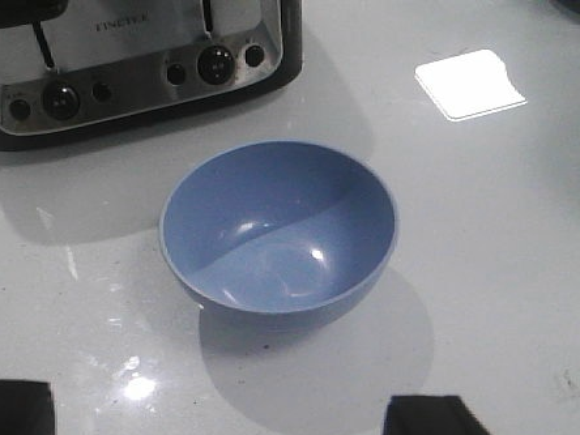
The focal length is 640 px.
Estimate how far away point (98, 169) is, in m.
0.490
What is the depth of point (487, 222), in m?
0.420
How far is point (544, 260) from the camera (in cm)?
39.6
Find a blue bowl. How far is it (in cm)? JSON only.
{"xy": [278, 229], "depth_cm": 42.4}
